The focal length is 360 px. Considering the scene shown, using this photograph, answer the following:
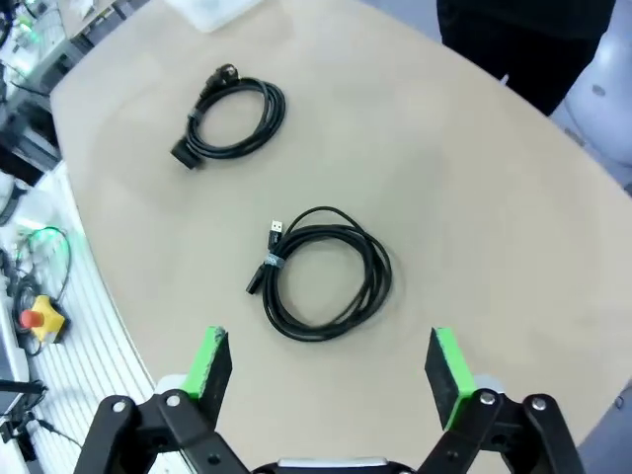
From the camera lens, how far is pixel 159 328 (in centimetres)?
41.1

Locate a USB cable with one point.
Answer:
(375, 281)

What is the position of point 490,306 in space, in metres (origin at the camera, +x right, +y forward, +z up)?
(0.177, 0.334, -0.062)

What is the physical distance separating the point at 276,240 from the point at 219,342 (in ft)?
0.928

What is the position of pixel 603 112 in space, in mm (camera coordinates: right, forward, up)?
(1374, 1226, 644)

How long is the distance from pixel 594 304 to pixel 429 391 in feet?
0.687

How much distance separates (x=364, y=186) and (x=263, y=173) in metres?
0.131

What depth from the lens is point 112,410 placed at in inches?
3.28

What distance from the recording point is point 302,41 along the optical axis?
1.653ft

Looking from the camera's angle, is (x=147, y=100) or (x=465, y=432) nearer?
(x=465, y=432)

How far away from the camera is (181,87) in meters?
0.538

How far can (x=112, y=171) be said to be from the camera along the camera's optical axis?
1.705 ft

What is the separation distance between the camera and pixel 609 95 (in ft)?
4.067

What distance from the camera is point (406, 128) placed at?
41.5cm

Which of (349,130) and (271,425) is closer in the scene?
(271,425)

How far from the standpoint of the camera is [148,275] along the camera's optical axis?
1.440 feet

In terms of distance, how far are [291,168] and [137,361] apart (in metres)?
0.444

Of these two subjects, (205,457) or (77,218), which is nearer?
(205,457)
